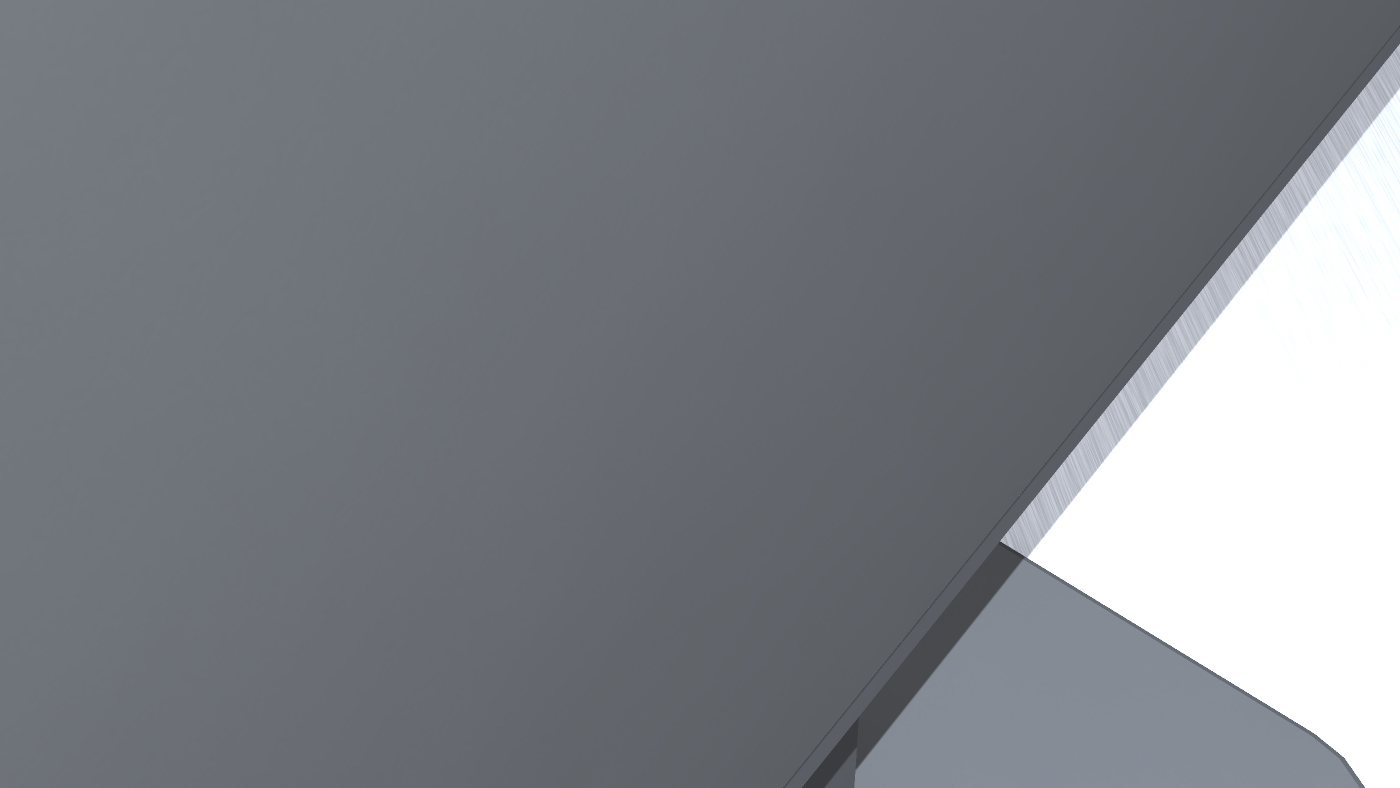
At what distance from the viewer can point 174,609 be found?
0.630 feet

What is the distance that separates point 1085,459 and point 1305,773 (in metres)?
0.096

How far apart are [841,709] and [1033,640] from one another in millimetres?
139

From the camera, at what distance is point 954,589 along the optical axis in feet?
1.340

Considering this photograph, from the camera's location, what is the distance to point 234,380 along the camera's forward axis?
182 mm

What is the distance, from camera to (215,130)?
163 millimetres

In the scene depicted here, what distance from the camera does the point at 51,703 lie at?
0.184 meters

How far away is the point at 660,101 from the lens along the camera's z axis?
0.714 feet

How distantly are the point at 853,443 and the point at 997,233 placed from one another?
3.6 cm

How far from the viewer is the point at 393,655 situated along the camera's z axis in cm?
23.1

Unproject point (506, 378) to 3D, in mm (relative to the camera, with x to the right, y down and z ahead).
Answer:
(-19, -1, 221)

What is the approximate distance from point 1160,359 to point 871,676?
20.6 cm

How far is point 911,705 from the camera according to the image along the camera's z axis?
0.505m

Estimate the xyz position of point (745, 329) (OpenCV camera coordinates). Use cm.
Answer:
(0.5, -0.7, 26.4)

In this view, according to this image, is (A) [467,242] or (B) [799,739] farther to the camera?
(B) [799,739]

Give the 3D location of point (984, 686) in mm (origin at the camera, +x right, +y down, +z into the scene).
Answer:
(63, 64, 507)

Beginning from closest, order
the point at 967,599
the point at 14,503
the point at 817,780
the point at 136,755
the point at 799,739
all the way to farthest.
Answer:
the point at 14,503
the point at 136,755
the point at 799,739
the point at 817,780
the point at 967,599

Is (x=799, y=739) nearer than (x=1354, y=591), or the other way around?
(x=799, y=739)

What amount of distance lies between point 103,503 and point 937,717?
0.348 meters

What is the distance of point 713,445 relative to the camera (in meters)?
0.275

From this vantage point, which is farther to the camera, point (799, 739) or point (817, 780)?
point (817, 780)

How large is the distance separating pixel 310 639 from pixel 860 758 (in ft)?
0.976

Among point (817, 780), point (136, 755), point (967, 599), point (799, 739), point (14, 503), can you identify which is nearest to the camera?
point (14, 503)
